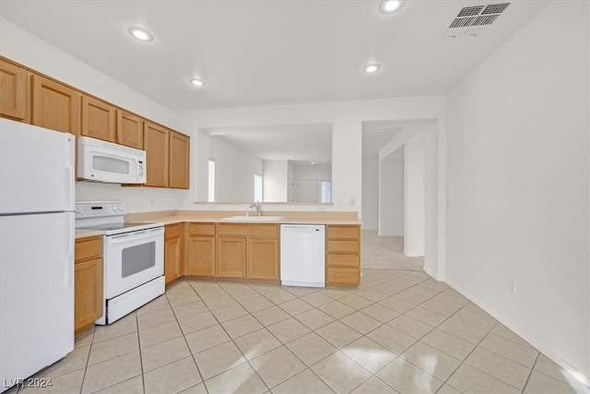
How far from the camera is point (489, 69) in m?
2.45

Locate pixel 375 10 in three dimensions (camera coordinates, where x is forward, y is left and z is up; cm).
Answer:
(183, -61, 142)

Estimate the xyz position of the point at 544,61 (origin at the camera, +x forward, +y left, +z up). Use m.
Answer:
(1.84, -1.90, 1.03)

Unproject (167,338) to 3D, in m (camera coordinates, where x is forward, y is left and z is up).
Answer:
(2.03, 1.07, -1.18)

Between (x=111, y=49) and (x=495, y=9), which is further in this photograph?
(x=111, y=49)

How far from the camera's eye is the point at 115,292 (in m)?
2.29

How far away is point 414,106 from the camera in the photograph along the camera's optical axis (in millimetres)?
3414

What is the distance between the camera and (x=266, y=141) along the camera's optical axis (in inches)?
250

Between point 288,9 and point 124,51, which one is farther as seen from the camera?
point 124,51

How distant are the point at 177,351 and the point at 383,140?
5887 millimetres

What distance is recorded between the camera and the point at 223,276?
3303 mm

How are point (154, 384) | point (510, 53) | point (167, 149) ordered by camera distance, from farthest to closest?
point (167, 149), point (510, 53), point (154, 384)

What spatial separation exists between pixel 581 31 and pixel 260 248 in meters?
3.37

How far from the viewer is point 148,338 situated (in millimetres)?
2023

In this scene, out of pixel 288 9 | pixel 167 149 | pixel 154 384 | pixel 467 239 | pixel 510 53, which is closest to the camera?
pixel 154 384

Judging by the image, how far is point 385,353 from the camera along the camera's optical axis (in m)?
1.82

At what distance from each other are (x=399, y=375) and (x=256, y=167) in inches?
298

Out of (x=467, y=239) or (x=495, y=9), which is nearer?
(x=495, y=9)

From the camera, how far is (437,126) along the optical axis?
3436 millimetres

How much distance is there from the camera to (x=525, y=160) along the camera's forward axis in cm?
201

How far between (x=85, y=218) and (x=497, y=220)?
4.15 metres

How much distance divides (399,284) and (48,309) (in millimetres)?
3513

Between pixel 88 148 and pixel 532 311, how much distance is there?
418cm
